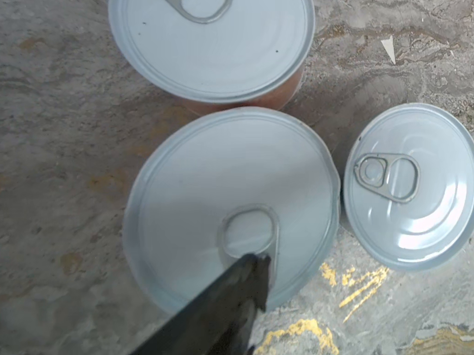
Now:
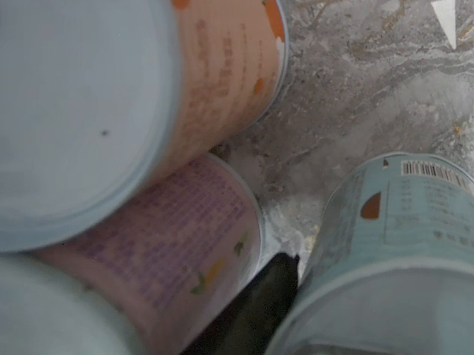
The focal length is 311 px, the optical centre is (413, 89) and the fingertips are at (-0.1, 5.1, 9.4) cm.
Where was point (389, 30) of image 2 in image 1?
[360, 53]
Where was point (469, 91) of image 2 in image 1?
[405, 86]
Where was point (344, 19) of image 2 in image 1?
[335, 46]
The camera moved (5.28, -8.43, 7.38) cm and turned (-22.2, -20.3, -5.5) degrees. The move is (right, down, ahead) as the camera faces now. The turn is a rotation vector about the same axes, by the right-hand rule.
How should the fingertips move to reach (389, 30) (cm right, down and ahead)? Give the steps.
Same point in image 1: (360, 53)
Lens distortion: small
Without the rotation = (360, 53) rotated by (22.2, 20.3, 5.5) degrees = (484, -84)
Parallax in y = -84 - 30 = -114 px
Pixels from centre = -84 - 89 = -173 px
Depth = (focal length * move down - pixels from centre * move ahead) / parallax = (311 * (-8.43) - (-173) * 7.38) / (-114) = (-2621.73 - (-1276.74)) / (-114) = -1344.99 / (-114) = 11.8 cm
Right of the camera = (x - centre x) * depth / focal length = (389 - 413) * 11.8 / 311 = -0.9 cm
Down from the camera = (y - centre y) * depth / focal length = (30 - 89) * 11.8 / 311 = -2.2 cm
From the fingertips = (right, down, depth) - fingertips = (-0.9, -2.2, 11.8) - (-0.1, 5.1, 9.4) = (-0.8, -7.3, 2.4) cm
Between the fingers? no
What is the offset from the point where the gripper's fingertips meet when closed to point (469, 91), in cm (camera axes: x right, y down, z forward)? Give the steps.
Same point in image 1: (405, 86)
Lens distortion: small
Without the rotation = (405, 86) rotated by (22.2, 20.3, 5.5) degrees = (532, -42)
Parallax in y = -42 - 91 = -133 px
Pixels from centre = -42 - 89 = -131 px
Depth = (focal length * move down - pixels from centre * move ahead) / parallax = (311 * (-8.43) - (-131) * 7.38) / (-133) = (-2621.73 - (-966.78)) / (-133) = -1654.95 / (-133) = 12.4 cm
Right of the camera = (x - centre x) * depth / focal length = (469 - 413) * 12.4 / 311 = 2.2 cm
Down from the camera = (y - centre y) * depth / focal length = (91 - 89) * 12.4 / 311 = 0.1 cm
From the fingertips = (right, down, depth) - fingertips = (2.2, 0.1, 12.4) - (-0.1, 5.1, 9.4) = (2.3, -5.0, 3.0) cm
Between the fingers? no
